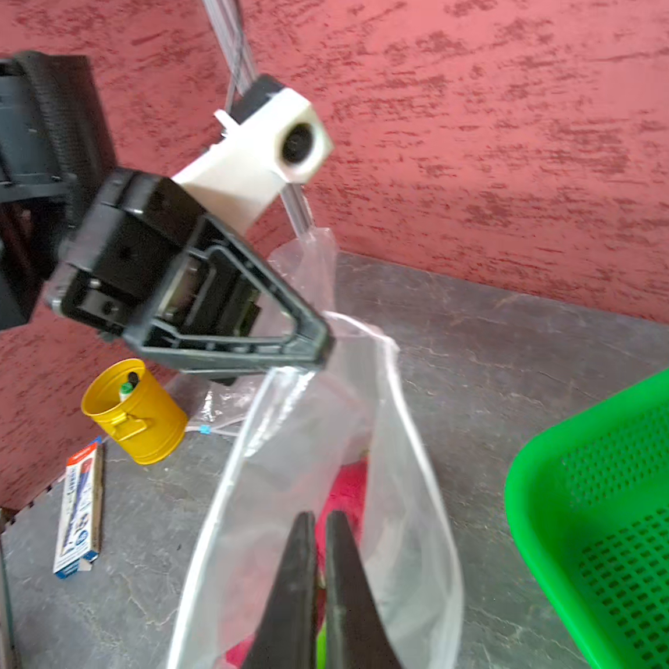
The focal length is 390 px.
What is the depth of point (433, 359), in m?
0.535
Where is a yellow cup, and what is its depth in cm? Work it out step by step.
Pixel: (143, 423)
Edge pixels: (100, 374), (174, 449)
Size in the image = sqrt((174 - 100)^2 + (449 - 374)^2) = 105 px
Actual size ≈ 14.7 cm
Depth = focal length * actual size / size in the image = 390 * 14.7 / 105 = 54.6 cm
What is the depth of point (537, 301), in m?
0.547
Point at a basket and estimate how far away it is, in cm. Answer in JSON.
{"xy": [636, 532], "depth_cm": 32.6}
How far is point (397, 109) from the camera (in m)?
0.549
